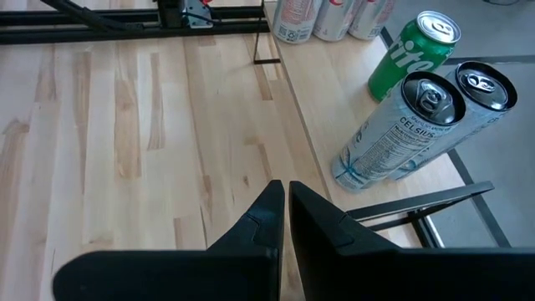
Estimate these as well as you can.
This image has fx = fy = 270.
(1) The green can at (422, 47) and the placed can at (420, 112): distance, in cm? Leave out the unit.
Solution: 15.1
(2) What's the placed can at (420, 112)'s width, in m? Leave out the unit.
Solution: 0.052
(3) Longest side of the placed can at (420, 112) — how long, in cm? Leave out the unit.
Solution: 15.5
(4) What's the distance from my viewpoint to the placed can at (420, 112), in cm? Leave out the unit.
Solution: 20.9
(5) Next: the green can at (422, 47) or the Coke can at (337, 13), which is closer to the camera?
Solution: green can
